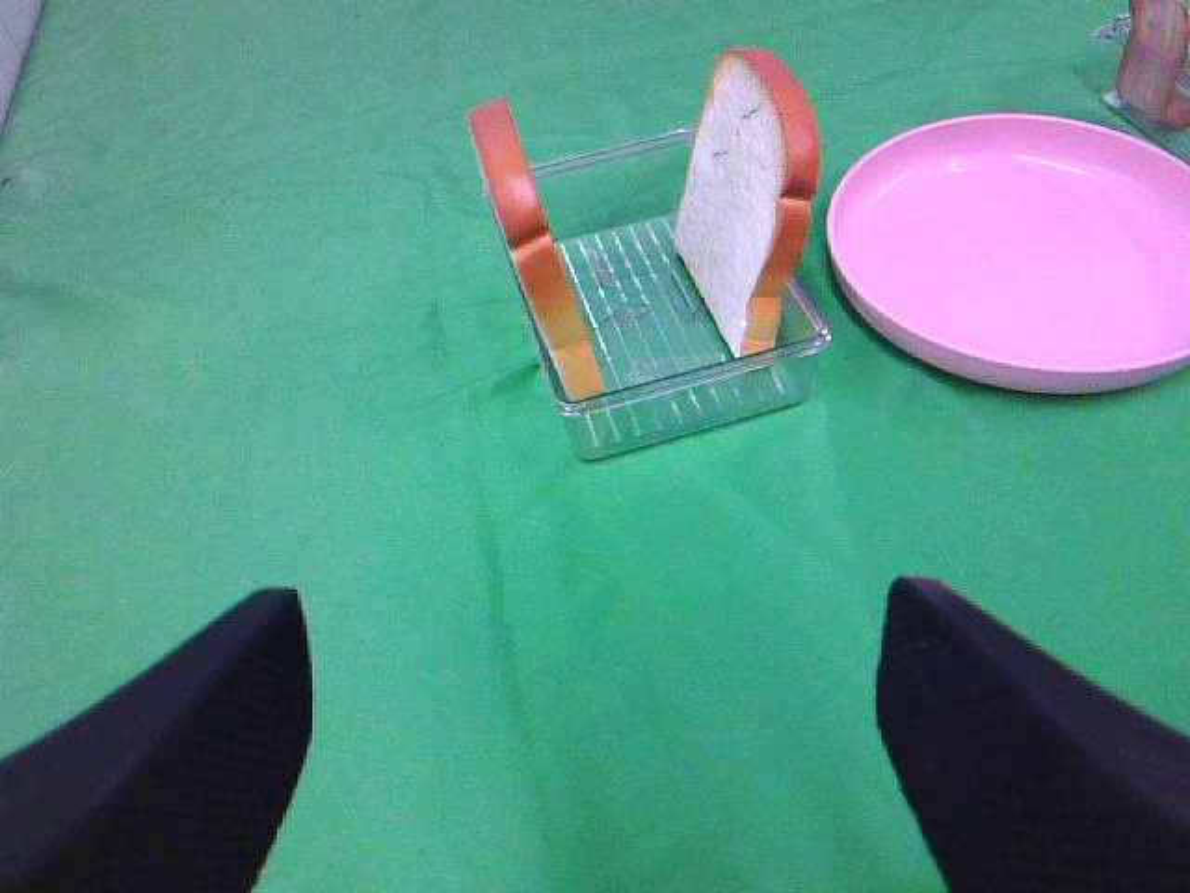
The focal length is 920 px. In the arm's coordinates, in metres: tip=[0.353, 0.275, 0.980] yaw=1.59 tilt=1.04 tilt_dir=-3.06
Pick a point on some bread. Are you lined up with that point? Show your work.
Bread: pixel (740, 233)
Spot straight below the gripper: below the picture
Offset right in the picture: about 0.058 m
Offset up in the picture: about 0.301 m
Picture right, in the arm's axes = (cos(yaw), sin(yaw)) = (cos(1.59), sin(1.59)) = (-0.019, 1.000)
Picture up, in the arm's axes = (-sin(yaw), cos(yaw)) = (-1.000, -0.019)
Move = offset right * picture right + offset up * picture up = 0.058 * (-0.019, 1.000) + 0.301 * (-1.000, -0.019) = (-0.302, 0.052) m
New position = tip + move = (0.353, 0.275) + (-0.302, 0.052) = (0.051, 0.327) m
Distance to move = sqrt((-0.302)^2 + 0.052^2) = 0.306 m
Lined up (within 0.02 m)? 0.306 >= 0.02, so no
